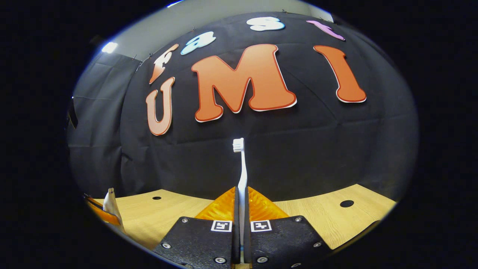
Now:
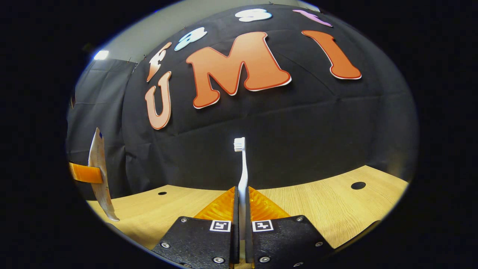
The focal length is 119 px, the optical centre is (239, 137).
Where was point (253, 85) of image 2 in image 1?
[257, 104]
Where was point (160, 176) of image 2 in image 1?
[155, 181]
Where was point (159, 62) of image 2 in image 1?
[163, 64]
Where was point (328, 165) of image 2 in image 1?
[320, 184]
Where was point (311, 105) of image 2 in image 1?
[312, 129]
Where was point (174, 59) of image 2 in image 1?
[179, 64]
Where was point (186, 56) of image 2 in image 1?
[192, 62]
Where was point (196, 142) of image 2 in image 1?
[195, 153]
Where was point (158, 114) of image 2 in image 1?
[158, 120]
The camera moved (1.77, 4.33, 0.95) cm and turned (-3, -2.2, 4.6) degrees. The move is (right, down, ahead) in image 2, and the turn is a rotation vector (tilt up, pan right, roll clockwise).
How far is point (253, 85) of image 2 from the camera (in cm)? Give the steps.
Same point in image 1: (257, 104)
Lens distortion: too large to triangulate
Estimated depth ≈ 34.2 cm
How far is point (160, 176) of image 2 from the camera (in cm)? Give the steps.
Same point in image 1: (155, 181)
Lens distortion: too large to triangulate
Estimated depth ≈ 58.7 cm
